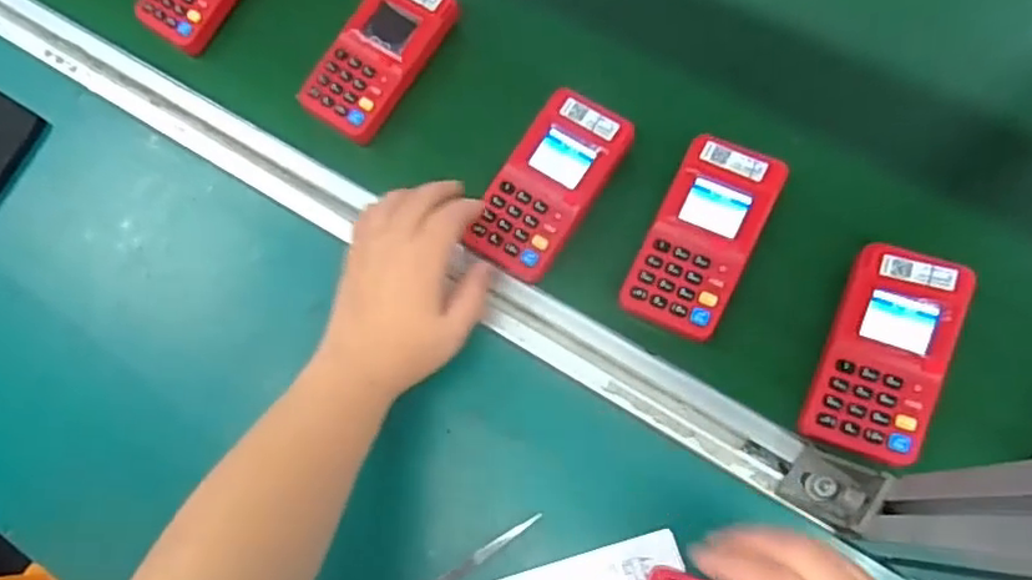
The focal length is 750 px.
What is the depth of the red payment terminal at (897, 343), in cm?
44.4
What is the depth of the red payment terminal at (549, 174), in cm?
48.8
